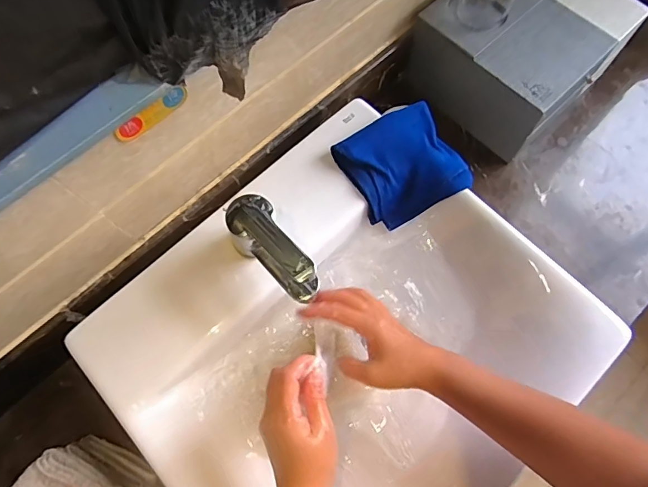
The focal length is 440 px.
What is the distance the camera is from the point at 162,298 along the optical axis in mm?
504

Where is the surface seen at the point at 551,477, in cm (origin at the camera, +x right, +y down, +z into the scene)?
(19.3, 19.7, 37.2)

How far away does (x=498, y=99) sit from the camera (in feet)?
2.011

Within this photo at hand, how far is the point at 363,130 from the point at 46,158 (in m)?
0.341

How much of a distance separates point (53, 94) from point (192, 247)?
233 millimetres

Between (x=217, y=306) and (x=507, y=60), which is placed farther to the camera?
(x=507, y=60)

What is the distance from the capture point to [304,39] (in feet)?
1.689

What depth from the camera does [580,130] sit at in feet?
2.323

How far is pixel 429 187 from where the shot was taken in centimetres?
53.7

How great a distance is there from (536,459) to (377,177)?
32.9 cm

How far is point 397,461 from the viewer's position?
0.490 m

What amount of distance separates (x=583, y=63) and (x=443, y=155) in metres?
0.249

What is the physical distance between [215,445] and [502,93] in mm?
568

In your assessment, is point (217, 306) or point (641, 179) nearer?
point (217, 306)

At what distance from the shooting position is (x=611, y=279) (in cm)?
63.1

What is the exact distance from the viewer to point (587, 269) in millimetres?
643

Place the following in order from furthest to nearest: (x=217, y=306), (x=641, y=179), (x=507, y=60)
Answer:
(x=641, y=179) > (x=507, y=60) > (x=217, y=306)

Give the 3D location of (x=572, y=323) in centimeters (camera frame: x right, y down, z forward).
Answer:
(27.7, 8.8, 48.6)

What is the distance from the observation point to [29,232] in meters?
0.425

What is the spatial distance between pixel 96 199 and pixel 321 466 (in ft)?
1.110

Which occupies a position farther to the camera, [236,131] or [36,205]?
[236,131]

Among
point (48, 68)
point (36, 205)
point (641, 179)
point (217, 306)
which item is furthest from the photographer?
point (641, 179)

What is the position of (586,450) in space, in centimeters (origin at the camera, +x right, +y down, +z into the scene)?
(20.9, 16.4, 34.8)
